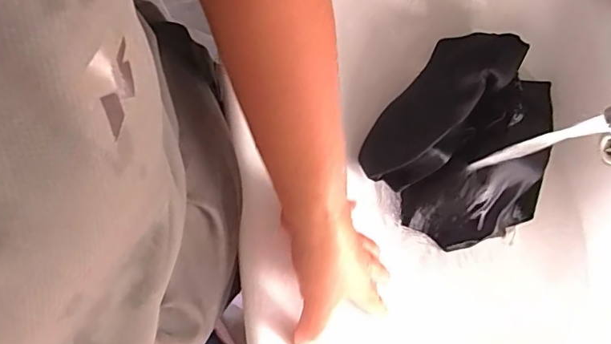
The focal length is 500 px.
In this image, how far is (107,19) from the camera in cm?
15.5

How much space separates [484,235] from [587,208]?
105 millimetres

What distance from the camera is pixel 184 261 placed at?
1.032ft

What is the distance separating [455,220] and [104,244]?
37.9 cm

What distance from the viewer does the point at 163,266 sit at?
0.776 feet

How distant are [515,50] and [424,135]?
0.12 m

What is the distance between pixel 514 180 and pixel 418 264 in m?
0.12

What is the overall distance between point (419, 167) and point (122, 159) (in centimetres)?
33.9

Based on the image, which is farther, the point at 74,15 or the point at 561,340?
the point at 561,340

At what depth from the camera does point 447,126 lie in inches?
17.85

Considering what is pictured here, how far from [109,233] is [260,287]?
21.8cm

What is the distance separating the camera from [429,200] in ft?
1.59

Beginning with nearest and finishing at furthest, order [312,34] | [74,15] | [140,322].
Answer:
1. [74,15]
2. [140,322]
3. [312,34]

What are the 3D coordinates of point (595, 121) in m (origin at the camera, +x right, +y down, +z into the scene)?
(0.212, -0.037, 0.355)

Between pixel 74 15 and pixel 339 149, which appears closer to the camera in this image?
pixel 74 15

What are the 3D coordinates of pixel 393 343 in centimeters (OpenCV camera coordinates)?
(8.4, 16.3, 47.9)

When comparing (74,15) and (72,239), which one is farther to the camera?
(72,239)

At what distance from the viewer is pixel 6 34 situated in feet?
0.43

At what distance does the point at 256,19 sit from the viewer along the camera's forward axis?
0.962 ft

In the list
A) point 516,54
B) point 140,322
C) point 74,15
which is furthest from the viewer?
point 516,54

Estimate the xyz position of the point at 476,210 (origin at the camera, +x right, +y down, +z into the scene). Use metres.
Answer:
(0.167, 0.037, 0.481)

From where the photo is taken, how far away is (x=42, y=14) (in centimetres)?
13.5

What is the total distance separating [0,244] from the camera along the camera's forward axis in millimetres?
148
